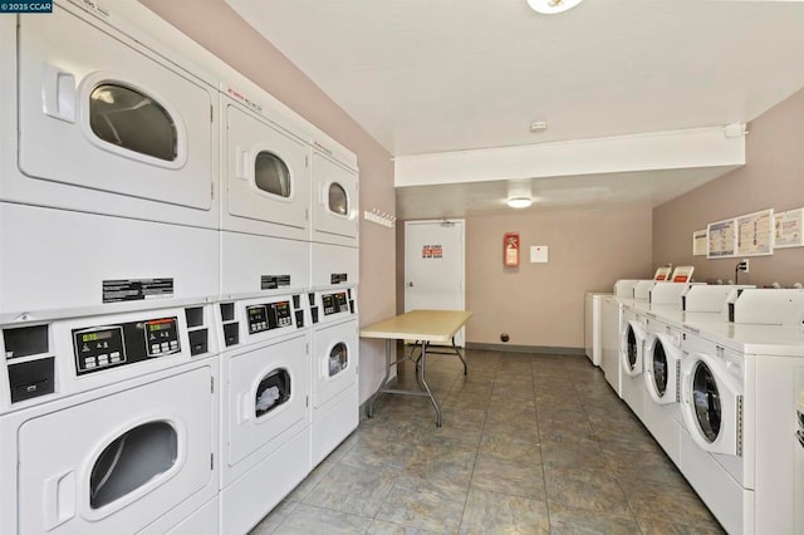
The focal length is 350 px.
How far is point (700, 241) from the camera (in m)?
3.637
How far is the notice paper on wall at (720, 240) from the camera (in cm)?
321.2
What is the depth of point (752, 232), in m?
2.732
